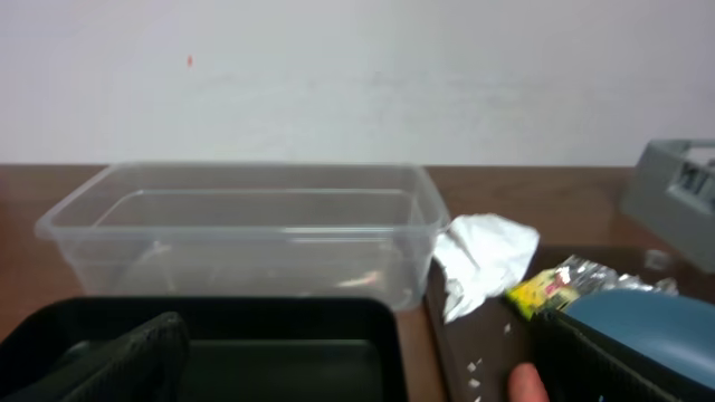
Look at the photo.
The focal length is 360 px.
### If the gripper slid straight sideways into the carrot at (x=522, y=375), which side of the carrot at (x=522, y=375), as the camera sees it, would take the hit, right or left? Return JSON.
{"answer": "left"}

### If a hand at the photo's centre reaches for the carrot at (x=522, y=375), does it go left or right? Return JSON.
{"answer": "right"}

